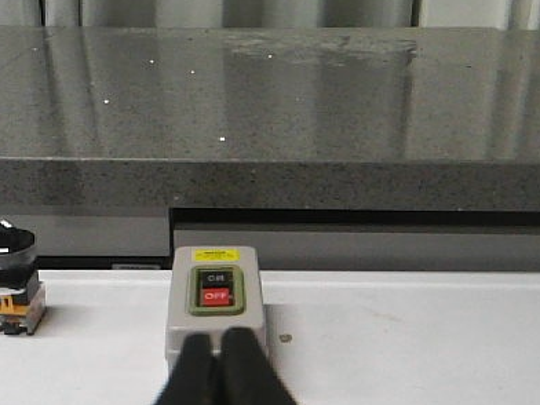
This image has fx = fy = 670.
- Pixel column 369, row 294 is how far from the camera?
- ~49.5 cm
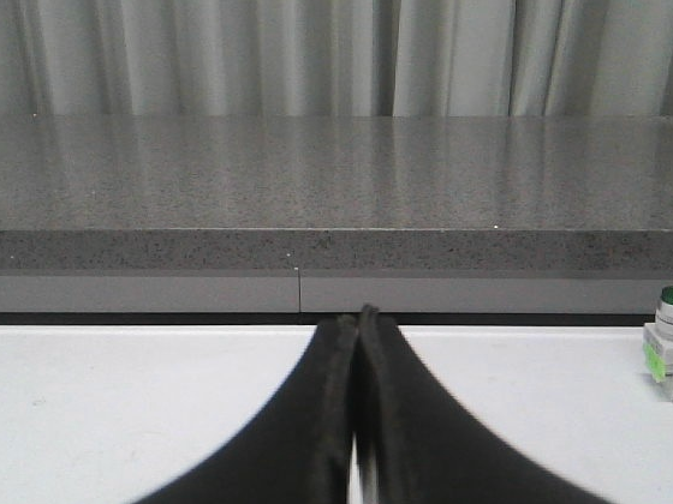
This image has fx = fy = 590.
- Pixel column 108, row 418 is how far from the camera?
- ~42.1 cm
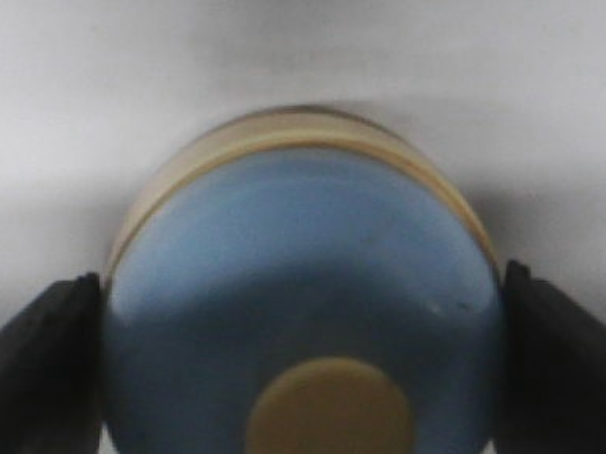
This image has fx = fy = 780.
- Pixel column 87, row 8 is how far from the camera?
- ~11.2 cm
